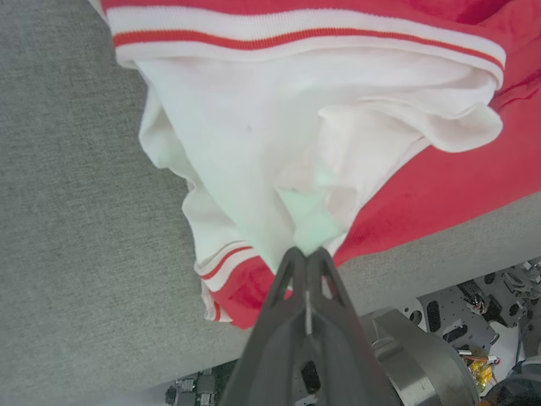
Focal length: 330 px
the spot at pixel column 513, row 213 distance to camera - 0.218 m.
nearer the camera, the spot at pixel column 81, row 224 or the spot at pixel column 422, row 261 - The spot at pixel column 81, row 224.
farther from viewpoint the spot at pixel column 432, row 1 vs the spot at pixel column 37, row 349 - The spot at pixel column 37, row 349.
the spot at pixel column 263, row 195 depth from viewpoint - 0.129 m.
